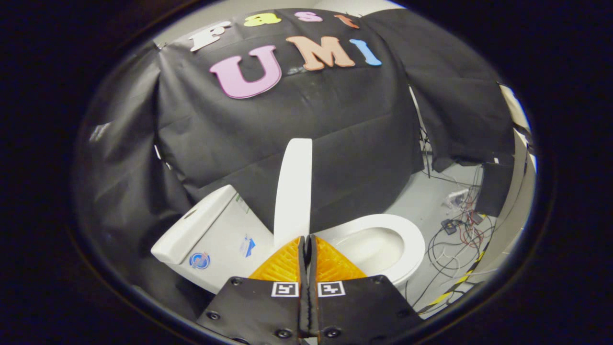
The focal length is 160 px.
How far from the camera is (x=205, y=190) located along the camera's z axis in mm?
575

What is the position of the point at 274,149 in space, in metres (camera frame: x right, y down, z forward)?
(-0.154, -0.141, 0.641)

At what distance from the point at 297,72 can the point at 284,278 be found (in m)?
0.788

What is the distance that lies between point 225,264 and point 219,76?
791 mm

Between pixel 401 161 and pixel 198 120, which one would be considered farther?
pixel 401 161

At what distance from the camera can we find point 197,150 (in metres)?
0.531

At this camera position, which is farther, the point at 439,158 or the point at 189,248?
the point at 439,158

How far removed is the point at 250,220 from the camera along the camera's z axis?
0.448 metres

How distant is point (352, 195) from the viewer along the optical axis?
0.828 meters

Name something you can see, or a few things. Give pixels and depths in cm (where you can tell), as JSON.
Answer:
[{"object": "open bowl", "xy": [383, 244]}, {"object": "open seat", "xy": [406, 239]}, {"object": "cistern", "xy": [210, 235], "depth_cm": 26.6}, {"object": "raised toilet lid", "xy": [293, 187]}]

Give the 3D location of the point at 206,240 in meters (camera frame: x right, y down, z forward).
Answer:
(-0.212, 0.145, 0.245)

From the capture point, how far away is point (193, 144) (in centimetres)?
51.7

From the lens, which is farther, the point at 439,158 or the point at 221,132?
the point at 439,158

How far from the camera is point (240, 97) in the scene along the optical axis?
528mm

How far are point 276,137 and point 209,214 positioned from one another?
0.456 metres

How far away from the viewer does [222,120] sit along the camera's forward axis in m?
0.538

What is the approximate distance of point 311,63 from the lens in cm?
54.0

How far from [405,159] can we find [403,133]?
0.205 m
